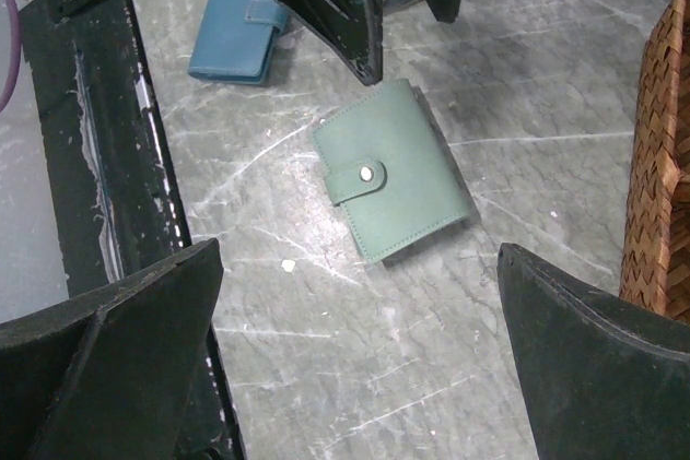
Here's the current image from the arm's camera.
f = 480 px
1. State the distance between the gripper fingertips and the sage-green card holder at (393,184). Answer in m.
0.161 metres
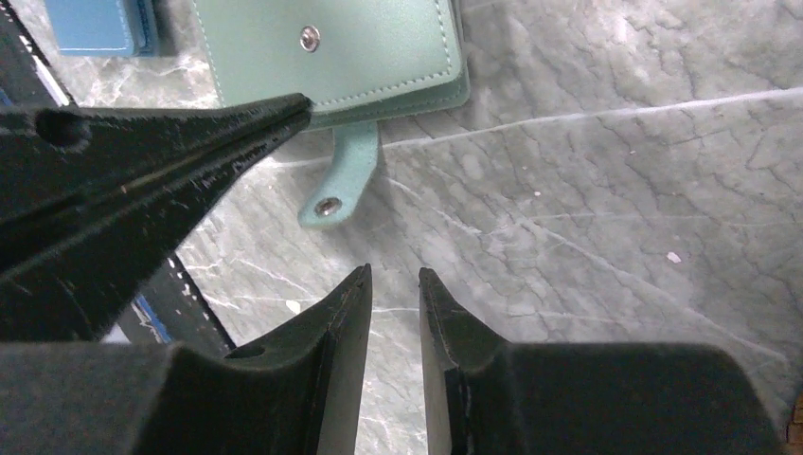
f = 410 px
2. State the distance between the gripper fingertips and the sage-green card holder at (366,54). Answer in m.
0.077 metres
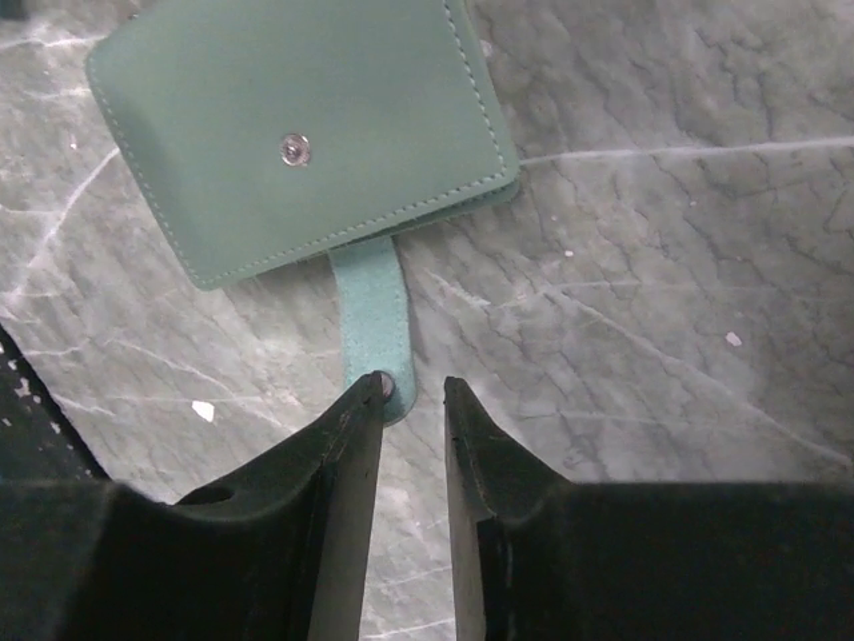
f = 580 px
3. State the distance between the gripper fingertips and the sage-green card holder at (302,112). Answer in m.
0.075 metres
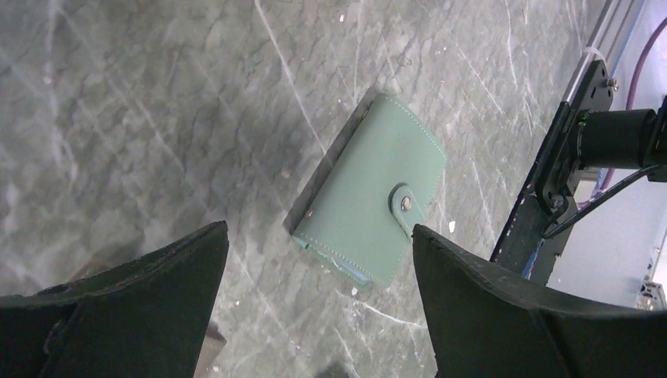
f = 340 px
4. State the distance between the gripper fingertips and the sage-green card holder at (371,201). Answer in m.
0.064 metres
